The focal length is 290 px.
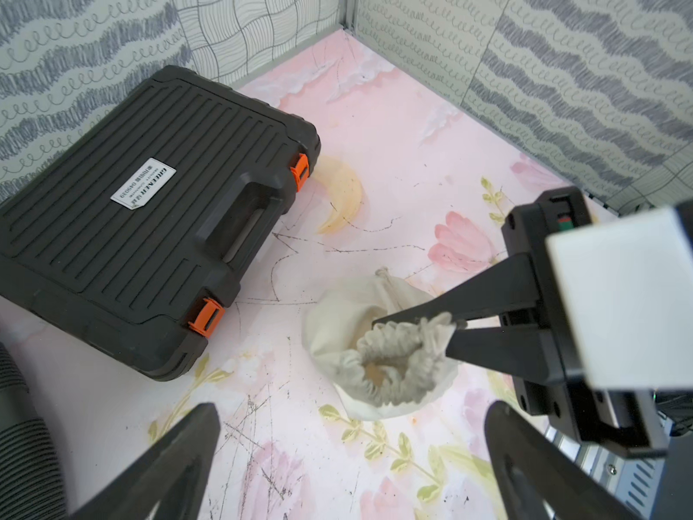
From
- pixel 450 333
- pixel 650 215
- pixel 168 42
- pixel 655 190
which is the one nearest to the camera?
pixel 650 215

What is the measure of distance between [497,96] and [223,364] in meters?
0.681

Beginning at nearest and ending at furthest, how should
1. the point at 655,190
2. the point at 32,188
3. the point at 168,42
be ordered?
the point at 32,188 < the point at 168,42 < the point at 655,190

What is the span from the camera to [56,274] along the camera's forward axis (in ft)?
1.032

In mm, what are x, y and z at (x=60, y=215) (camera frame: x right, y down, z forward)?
(-332, -49, 343)

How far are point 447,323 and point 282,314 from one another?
0.977 ft

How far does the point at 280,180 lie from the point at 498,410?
36.3 cm

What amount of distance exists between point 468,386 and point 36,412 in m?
0.491

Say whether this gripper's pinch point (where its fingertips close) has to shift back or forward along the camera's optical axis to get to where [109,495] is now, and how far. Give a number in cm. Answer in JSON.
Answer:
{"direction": "back", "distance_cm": 3.4}

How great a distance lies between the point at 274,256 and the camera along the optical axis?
0.429m

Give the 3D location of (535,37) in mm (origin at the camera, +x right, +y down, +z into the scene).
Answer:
(328, -361, 491)

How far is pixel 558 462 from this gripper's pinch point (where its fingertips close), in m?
0.056

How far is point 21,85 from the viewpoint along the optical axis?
1.190 feet

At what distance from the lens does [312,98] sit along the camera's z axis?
566 millimetres

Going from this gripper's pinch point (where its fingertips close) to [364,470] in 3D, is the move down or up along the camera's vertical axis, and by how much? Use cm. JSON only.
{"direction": "down", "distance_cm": 17.5}

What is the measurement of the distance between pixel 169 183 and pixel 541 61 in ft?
2.087

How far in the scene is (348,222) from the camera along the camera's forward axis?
463mm

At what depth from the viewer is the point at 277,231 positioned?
0.446 meters

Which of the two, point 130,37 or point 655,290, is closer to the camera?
point 655,290

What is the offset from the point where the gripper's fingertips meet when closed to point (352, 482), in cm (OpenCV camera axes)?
(0.5, 18.3, 23.4)

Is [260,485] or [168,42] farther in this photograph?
[168,42]

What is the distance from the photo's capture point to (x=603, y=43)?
439 millimetres

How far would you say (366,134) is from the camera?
54.1 cm

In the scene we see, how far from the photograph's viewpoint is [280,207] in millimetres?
409

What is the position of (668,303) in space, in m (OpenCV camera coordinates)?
(0.058, 0.007, 0.052)

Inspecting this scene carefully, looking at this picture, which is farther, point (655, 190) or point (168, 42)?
point (655, 190)

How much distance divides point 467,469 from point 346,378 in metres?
0.314
